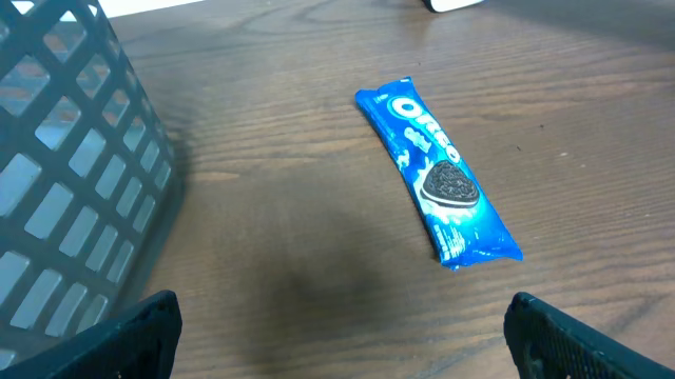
[request] The cookie wrapper located at [471, 240] sideways from the fingers: how far?
[reply] 94 mm right
[request] How far in front of the end effector tip, along its axis, is the cookie wrapper located at [471, 240]?
[reply] 131 mm
